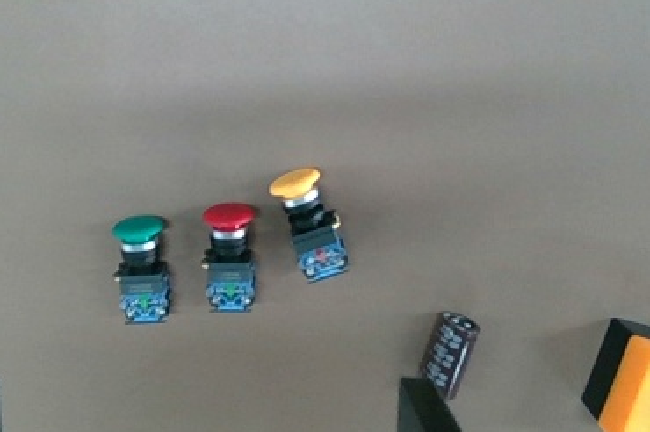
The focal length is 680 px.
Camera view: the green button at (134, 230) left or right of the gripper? left
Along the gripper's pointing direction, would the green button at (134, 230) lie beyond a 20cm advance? yes
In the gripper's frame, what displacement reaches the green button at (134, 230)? 7.3cm left, then 4.4cm down, then 34.6cm forward
